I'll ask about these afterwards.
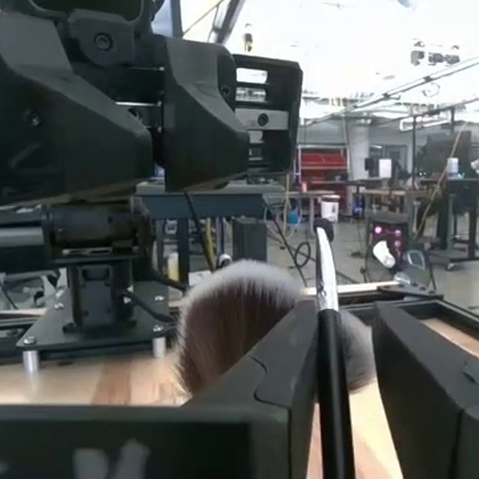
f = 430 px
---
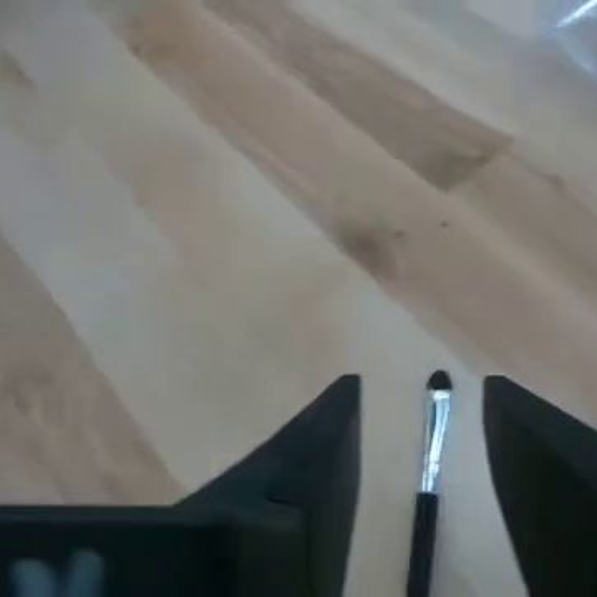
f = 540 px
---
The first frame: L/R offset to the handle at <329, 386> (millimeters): left by 5
